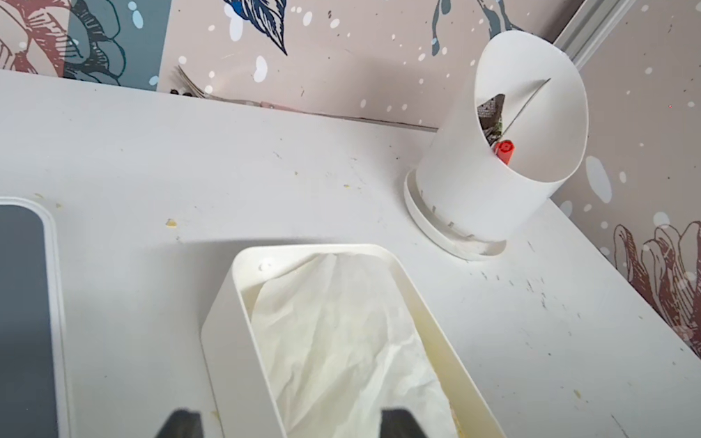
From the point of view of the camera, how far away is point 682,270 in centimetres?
66.1

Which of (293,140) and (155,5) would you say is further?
(293,140)

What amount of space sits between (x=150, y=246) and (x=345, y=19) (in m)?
0.357

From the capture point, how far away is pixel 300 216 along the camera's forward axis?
0.403 meters

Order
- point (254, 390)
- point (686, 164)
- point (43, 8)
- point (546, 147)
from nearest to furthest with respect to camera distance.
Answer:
1. point (254, 390)
2. point (43, 8)
3. point (546, 147)
4. point (686, 164)

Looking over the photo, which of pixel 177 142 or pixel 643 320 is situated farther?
pixel 643 320

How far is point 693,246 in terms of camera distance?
649mm

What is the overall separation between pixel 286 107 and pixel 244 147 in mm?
121

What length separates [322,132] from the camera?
1.695 ft

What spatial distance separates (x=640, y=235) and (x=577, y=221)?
0.271ft

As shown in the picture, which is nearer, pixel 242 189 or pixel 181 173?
pixel 181 173

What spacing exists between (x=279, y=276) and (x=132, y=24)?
291mm

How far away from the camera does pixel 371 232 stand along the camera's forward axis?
1.439ft

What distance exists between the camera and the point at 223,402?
0.256m

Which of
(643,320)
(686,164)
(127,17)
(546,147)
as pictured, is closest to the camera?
(127,17)

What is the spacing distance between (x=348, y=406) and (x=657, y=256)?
0.604m

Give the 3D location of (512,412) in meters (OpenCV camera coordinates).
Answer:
(0.114, 0.129, 0.377)

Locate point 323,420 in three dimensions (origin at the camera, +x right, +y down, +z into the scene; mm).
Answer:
(-14, 83, 222)

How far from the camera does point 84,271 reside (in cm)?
27.0

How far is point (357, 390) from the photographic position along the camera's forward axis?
232 mm

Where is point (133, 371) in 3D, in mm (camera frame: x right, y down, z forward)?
(-118, 76, 250)

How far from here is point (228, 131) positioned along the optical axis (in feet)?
1.423

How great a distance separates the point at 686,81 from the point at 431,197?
414mm
